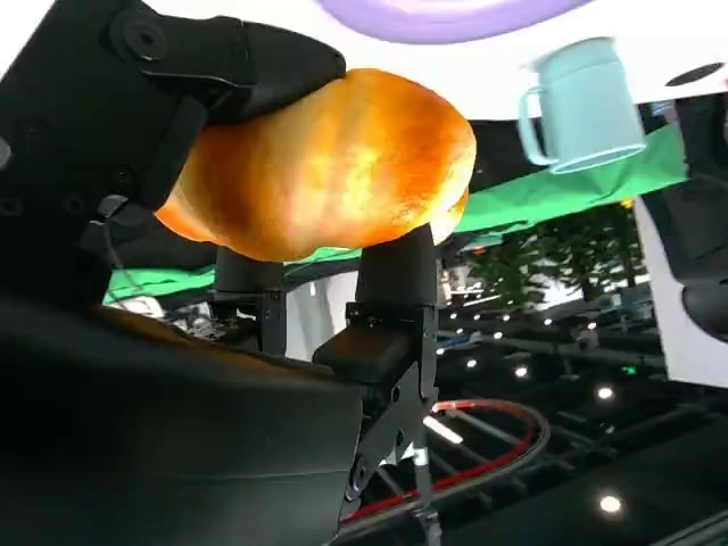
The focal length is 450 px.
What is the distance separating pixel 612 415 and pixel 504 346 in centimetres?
159.3

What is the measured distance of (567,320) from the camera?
5613 mm

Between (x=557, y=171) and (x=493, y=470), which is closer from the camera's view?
(x=557, y=171)

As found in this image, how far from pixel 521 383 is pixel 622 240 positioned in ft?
7.688

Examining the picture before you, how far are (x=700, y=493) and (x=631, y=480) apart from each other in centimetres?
44.1

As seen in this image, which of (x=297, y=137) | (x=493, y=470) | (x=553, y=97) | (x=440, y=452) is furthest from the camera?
(x=440, y=452)

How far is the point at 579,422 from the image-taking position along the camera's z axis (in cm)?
464.0

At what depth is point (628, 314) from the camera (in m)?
5.287

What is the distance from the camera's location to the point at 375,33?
23.7cm

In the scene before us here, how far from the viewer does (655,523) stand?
3189 mm

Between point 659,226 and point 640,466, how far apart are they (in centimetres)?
335.2

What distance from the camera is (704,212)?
3.945ft

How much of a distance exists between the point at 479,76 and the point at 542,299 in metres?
4.711

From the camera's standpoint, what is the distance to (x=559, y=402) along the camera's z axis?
525.5cm

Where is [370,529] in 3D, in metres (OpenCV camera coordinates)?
(0.044, 1.949, 3.413)

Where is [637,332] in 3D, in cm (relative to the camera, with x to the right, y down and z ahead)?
(326.1, 66.5, 528.4)

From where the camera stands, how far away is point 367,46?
0.995ft

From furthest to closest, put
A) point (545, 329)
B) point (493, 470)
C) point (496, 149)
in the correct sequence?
point (545, 329), point (493, 470), point (496, 149)

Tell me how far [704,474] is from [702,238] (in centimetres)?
334.6

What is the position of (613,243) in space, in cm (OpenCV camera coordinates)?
(242.2, -32.4, 430.7)

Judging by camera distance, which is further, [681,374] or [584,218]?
[584,218]

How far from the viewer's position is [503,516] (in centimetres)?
354.5

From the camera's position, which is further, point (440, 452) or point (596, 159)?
point (440, 452)
